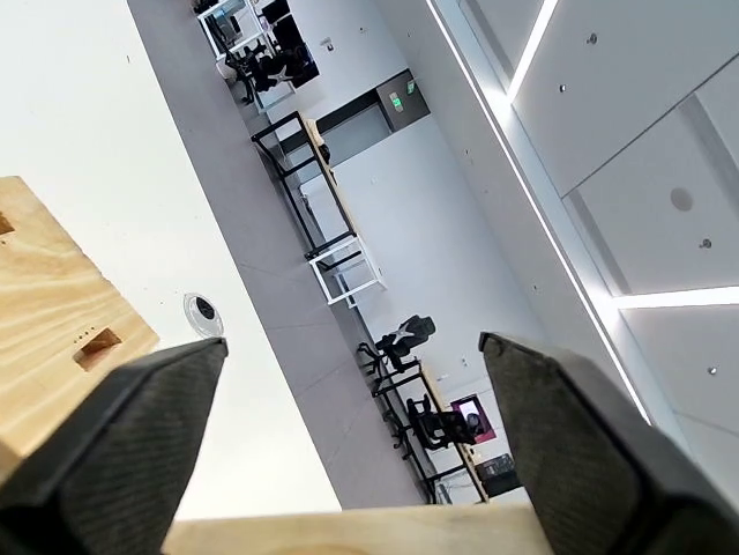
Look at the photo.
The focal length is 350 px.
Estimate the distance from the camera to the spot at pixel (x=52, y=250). roughly 0.180 m
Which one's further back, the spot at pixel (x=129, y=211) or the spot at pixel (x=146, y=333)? the spot at pixel (x=129, y=211)
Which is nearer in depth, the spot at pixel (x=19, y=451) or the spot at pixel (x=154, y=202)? the spot at pixel (x=19, y=451)
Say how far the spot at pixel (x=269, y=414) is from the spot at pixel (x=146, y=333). roughly 0.177 m
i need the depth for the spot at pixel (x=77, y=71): roughly 0.333 m
